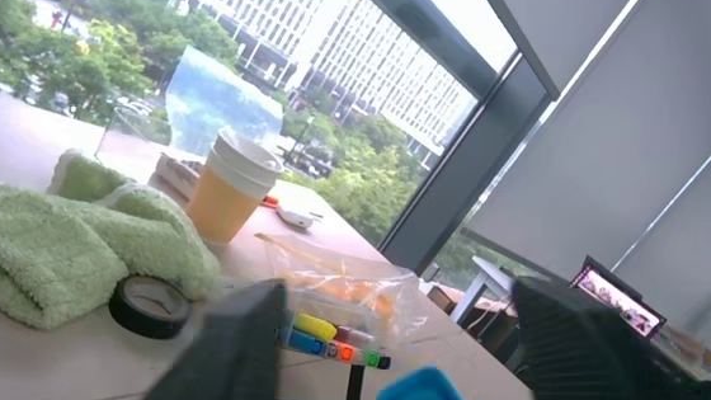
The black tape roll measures 4.8 cm across.
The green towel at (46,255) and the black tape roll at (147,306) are 7.2 cm apart.
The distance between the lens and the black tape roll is 33.0 cm.
